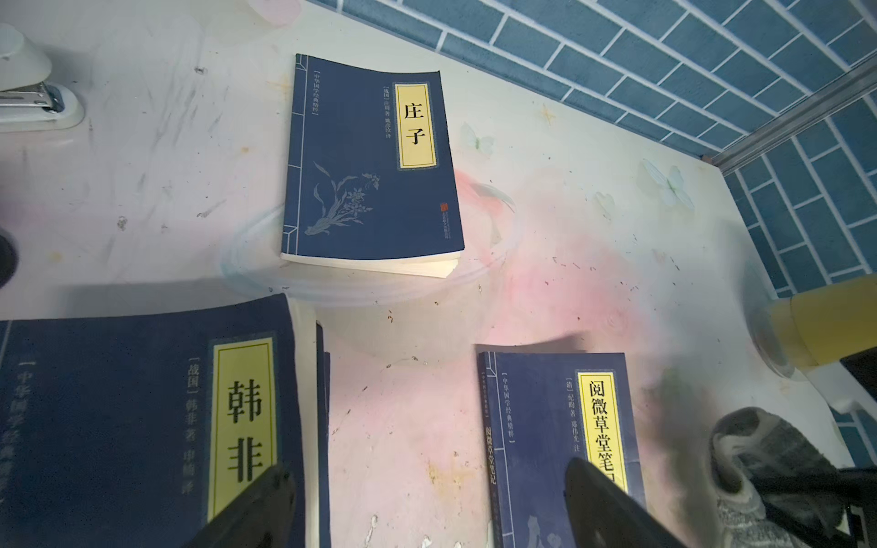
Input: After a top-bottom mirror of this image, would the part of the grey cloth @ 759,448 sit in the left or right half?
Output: right
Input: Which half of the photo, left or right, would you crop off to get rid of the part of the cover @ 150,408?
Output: left
